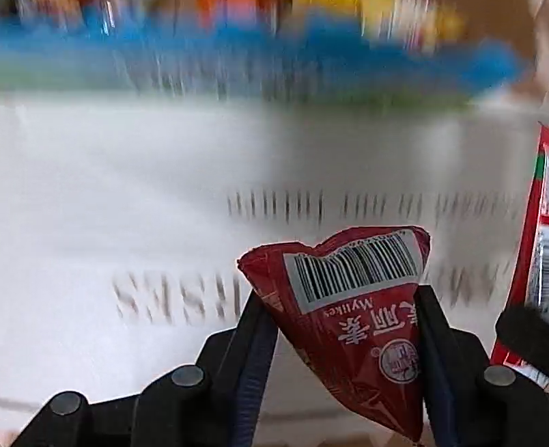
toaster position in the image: not in the image
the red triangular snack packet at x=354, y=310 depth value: 9.7 cm
